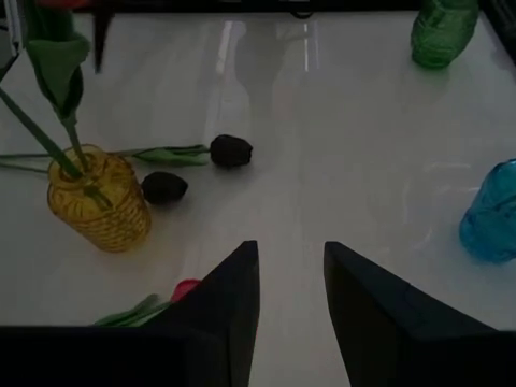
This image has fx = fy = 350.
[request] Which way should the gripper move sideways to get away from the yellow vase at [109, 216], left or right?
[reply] right
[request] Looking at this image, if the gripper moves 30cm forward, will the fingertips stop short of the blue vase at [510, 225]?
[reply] No.
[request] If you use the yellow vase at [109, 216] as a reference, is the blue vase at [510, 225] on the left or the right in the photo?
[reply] right
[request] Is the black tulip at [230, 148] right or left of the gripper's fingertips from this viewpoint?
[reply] left
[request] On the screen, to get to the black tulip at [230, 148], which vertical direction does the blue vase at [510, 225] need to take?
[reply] up
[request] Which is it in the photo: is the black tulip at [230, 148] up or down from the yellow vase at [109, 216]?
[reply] up
